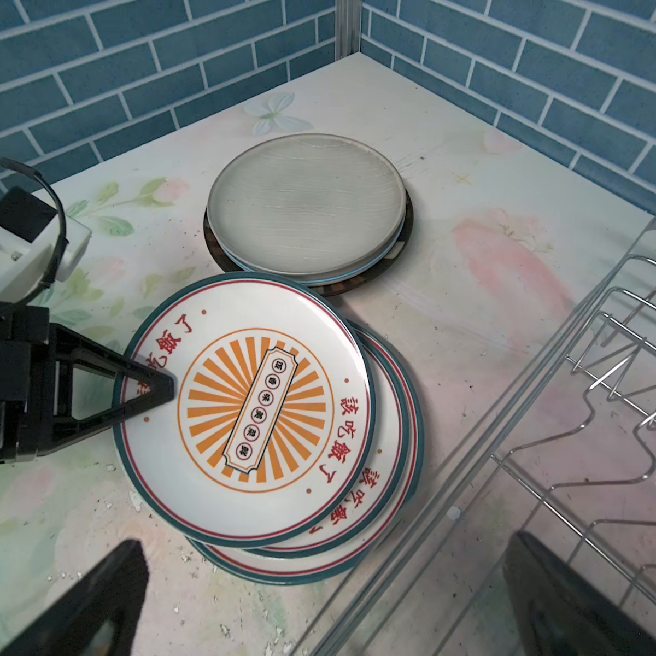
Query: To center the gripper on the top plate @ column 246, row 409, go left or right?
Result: left
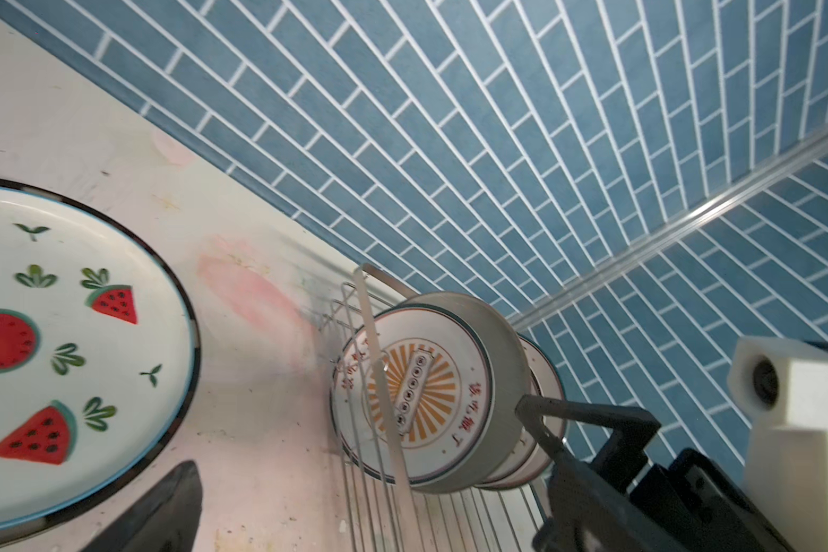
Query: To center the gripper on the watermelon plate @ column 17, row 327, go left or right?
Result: left
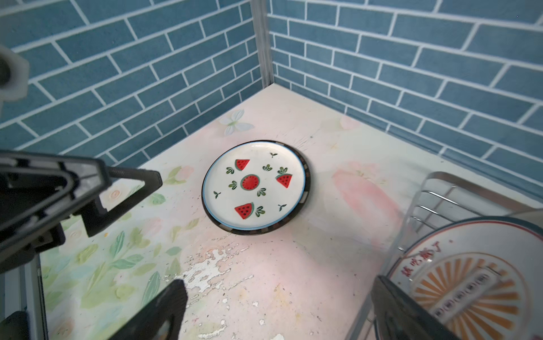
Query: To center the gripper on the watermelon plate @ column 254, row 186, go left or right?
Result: left
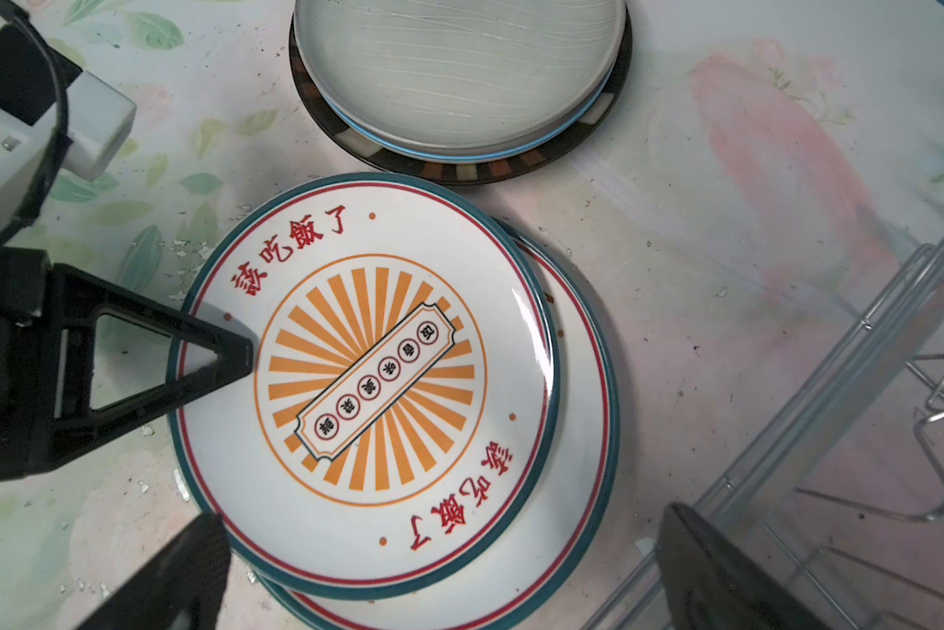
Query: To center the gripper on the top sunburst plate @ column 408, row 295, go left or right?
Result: left
